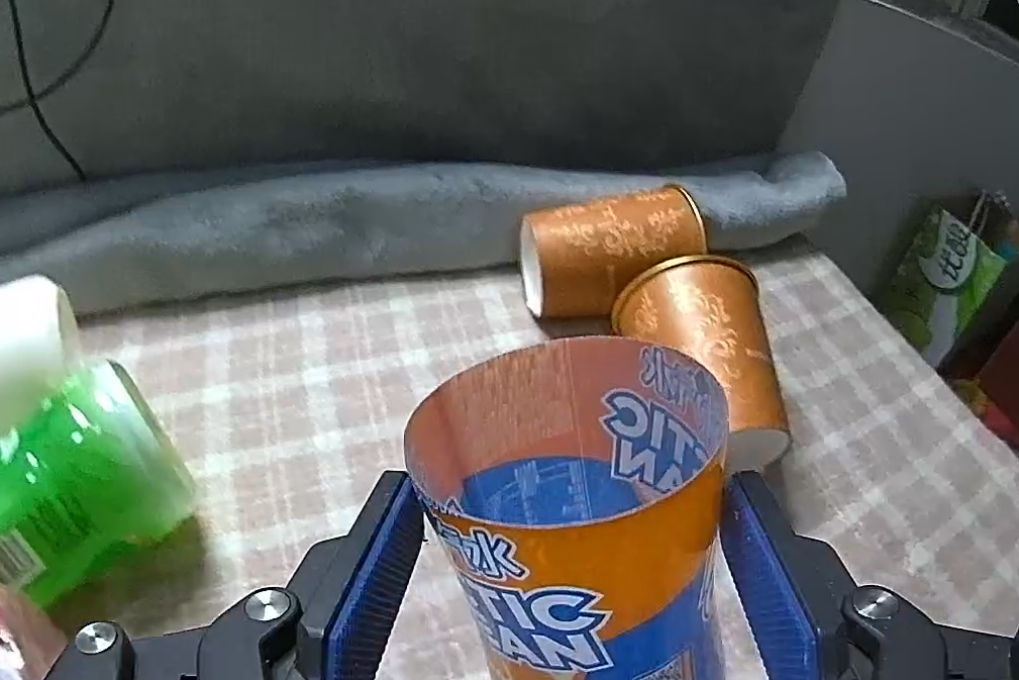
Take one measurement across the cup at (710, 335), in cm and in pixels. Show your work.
Actual size ~ 9.3 cm
Edge pixels: (655, 267), (789, 432)
Apparent size = sqrt((789 - 655)**2 + (432 - 267)**2) = 213 px
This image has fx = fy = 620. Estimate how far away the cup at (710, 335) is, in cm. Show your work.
Distance = focal length * actual size / apparent size = 620 * 9.3 / 213 = 27.1 cm
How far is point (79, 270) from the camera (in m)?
0.238
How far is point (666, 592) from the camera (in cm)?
9.8
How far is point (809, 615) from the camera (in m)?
0.073
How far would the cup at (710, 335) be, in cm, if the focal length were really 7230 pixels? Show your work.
Distance = focal length * actual size / apparent size = 7230 * 9.3 / 213 = 315.7 cm
